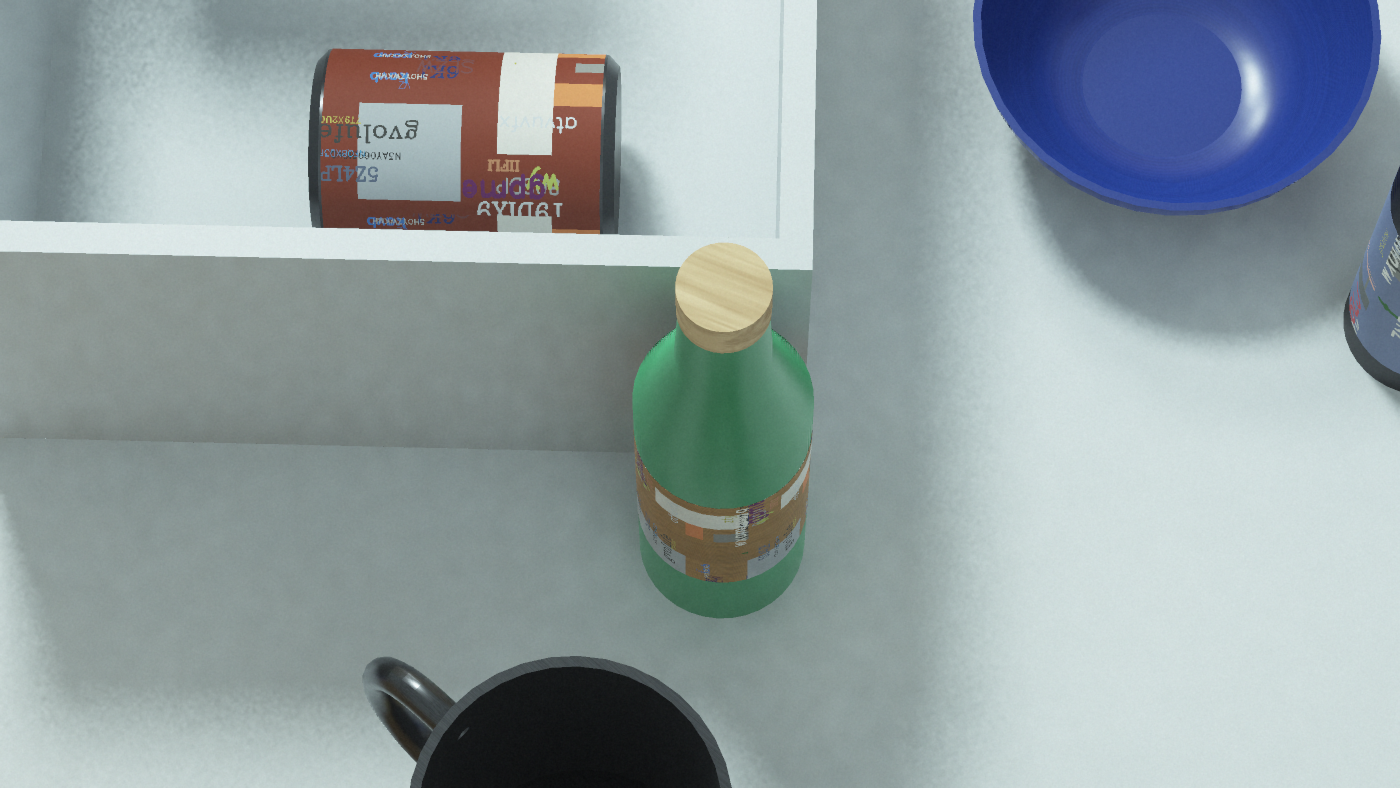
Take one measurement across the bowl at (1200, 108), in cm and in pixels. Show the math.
Physical span: about 13.4 cm
Endpoints: (997, 108), (1363, 108)
Span in pixels = 1363 - 997 = 366 px
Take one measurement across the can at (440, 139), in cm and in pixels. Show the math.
Physical span: about 11.2 cm
Endpoints: (308, 137), (620, 144)
Span in pixels = sqrt((620 - 308)^2 + (144 - 137)^2) = 312 px
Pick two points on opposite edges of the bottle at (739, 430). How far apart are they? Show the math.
Physical span: about 5.8 cm
Endpoints: (634, 430), (812, 430)
Span in pixels = 812 - 634 = 178 px
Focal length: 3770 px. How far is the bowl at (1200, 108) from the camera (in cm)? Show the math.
Distance = focal length * physical span / span in pixels = 3770 * 13.4 / 366 = 138.0 cm
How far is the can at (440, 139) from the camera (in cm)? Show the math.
Distance = focal length * physical span / span in pixels = 3770 * 11.2 / 312 = 135.3 cm
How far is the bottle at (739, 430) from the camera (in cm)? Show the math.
Distance = focal length * physical span / span in pixels = 3770 * 5.8 / 178 = 122.8 cm
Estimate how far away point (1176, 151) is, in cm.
142.4
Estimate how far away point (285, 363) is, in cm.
131.2
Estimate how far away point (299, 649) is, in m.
1.356
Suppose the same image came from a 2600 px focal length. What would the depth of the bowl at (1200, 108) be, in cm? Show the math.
Distance = focal length * physical span / span in pixels = 2600 * 13.4 / 366 = 95.2 cm
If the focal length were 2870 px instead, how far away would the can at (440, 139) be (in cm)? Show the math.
Distance = focal length * physical span / span in pixels = 2870 * 11.2 / 312 = 103.0 cm
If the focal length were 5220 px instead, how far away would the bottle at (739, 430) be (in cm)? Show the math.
Distance = focal length * physical span / span in pixels = 5220 * 5.8 / 178 = 170.1 cm
